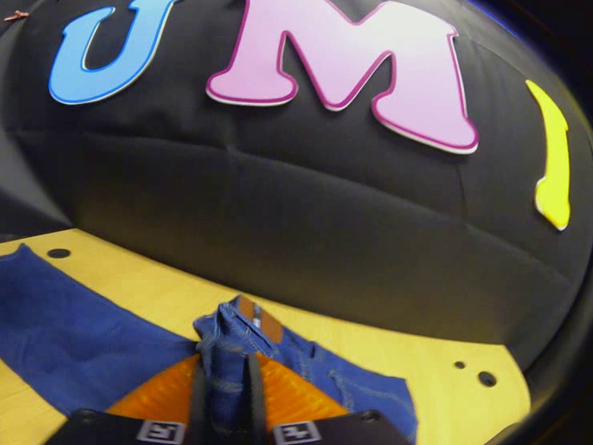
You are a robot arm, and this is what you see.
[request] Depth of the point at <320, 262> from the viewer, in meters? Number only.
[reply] 0.364
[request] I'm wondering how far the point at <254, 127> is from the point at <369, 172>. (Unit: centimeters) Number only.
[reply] 15.5
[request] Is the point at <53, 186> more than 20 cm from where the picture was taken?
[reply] Yes.
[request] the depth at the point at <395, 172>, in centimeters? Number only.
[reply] 30.1
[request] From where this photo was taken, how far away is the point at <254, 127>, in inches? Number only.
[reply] 11.9
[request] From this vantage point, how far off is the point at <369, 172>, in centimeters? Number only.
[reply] 30.6
